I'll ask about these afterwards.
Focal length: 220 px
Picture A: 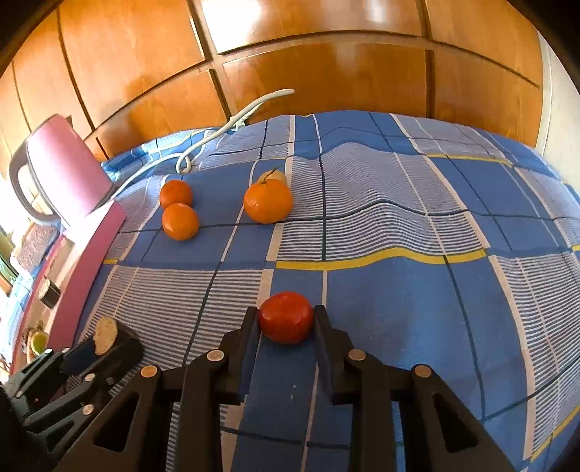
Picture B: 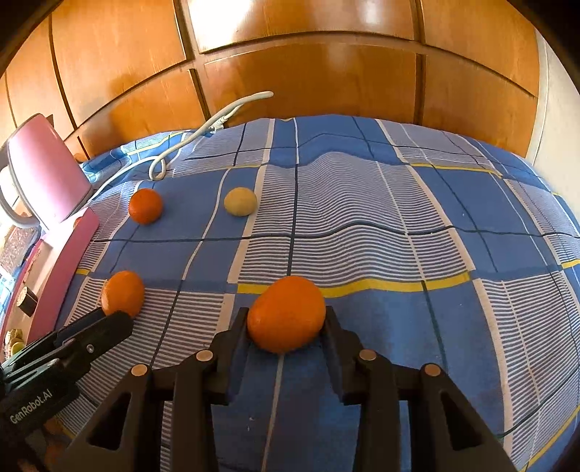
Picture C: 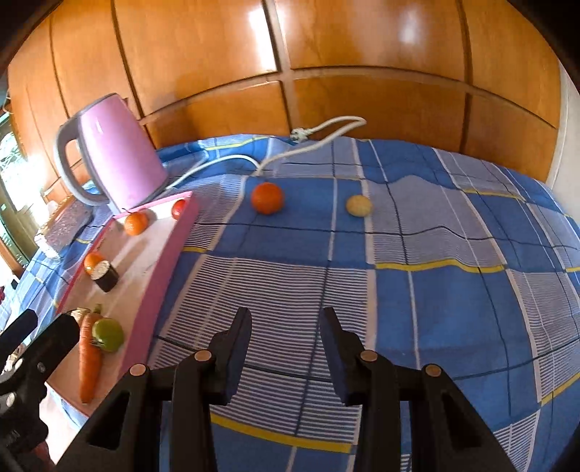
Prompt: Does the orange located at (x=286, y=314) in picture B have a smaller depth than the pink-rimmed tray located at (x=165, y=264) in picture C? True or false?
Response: True.

